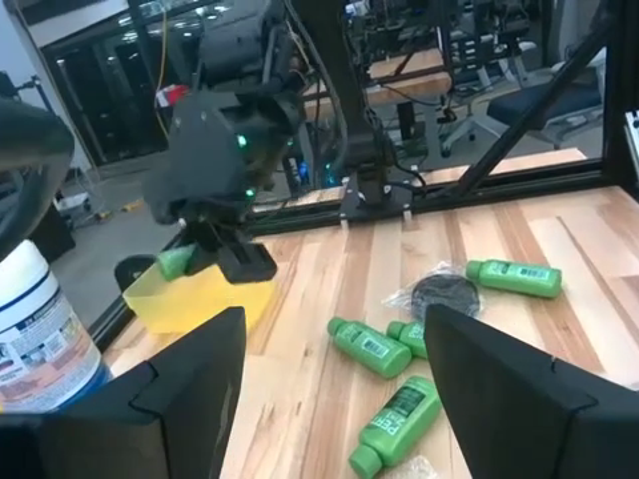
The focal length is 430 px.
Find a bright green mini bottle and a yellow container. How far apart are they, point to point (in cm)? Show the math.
Bright green mini bottle: pixel (525, 278), depth ≈ 46.7 cm
Yellow container: pixel (175, 305), depth ≈ 55.8 cm
Offset in the image plane ≈ 40.9 cm
Depth offset = 55.8 - 46.7 = 9.1 cm
Total distance = sqrt(offset in the image plane^2 + depth offset^2) = sqrt(40.9^2 + 9.1^2) = 41.9 cm
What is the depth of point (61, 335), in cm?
40.5
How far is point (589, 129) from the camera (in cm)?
222.2
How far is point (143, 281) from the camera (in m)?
0.621
